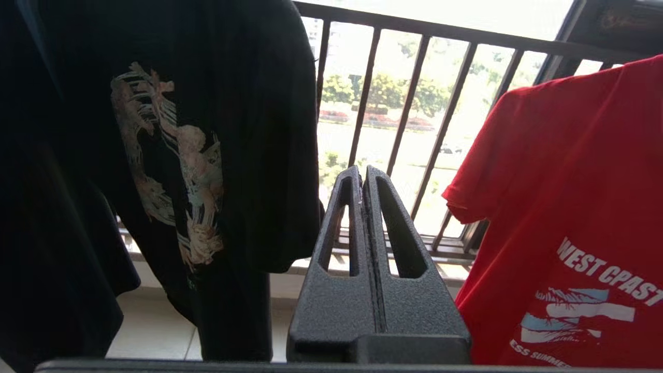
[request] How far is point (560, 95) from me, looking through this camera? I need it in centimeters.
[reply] Looks like 41.1 cm.
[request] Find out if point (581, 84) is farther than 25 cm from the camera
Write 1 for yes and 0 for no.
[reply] 1
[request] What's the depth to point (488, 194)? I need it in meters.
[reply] 0.482 m or so.
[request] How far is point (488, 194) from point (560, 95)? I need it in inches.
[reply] approx 6.0 in
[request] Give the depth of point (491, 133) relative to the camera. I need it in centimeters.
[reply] Point (491, 133) sits about 45.9 cm away.
